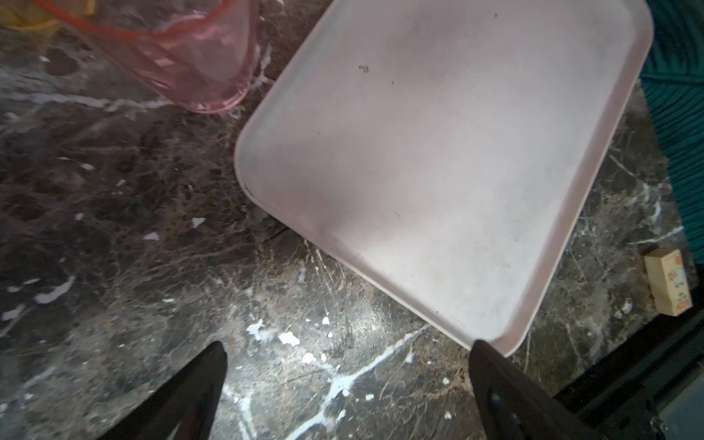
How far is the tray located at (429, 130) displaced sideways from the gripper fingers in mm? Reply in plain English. The left/right gap between the gripper fingers and the tray located at (429, 130) measures 70 mm to the right.
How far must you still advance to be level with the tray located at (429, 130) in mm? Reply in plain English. The forward offset of the tray located at (429, 130) from the gripper's fingertips along the approach axis is 154 mm.
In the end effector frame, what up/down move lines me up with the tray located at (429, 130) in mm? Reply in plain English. Looking through the wrist camera, the vertical separation between the gripper's forward line and the tray located at (429, 130) is 52 mm up.
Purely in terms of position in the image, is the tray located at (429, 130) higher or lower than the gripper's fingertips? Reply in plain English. The tray located at (429, 130) is higher in the image.
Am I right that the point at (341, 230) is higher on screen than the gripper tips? Yes.
